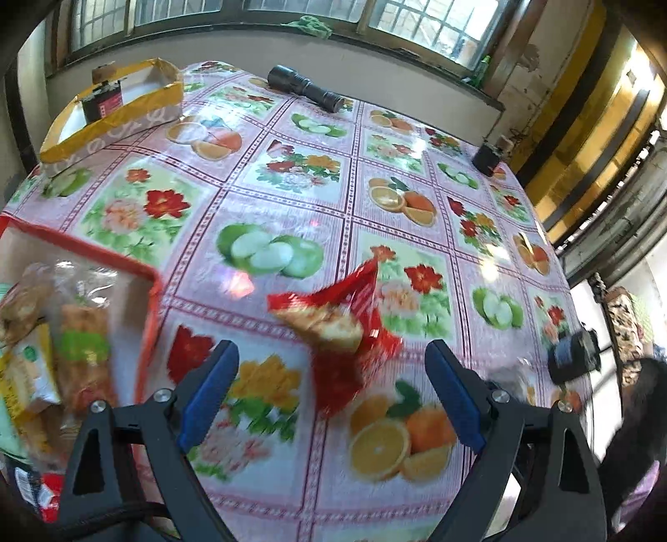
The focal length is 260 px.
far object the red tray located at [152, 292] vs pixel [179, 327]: pixel [179, 327]
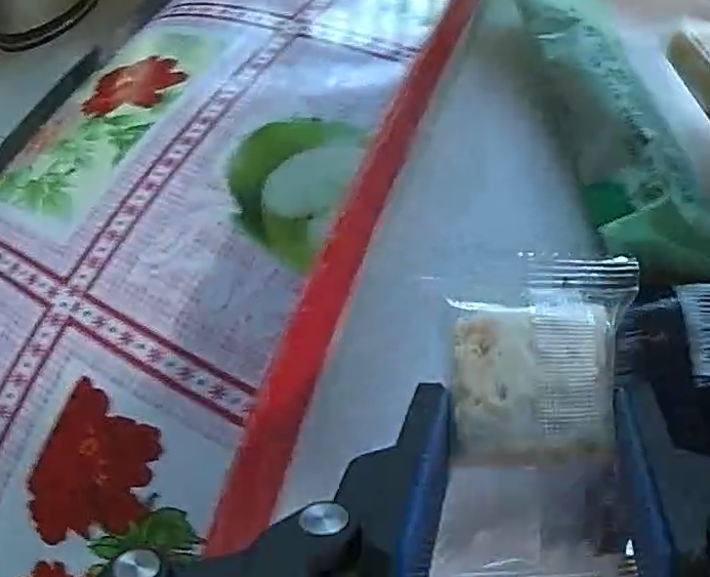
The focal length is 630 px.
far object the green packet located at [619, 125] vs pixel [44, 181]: pixel [44, 181]
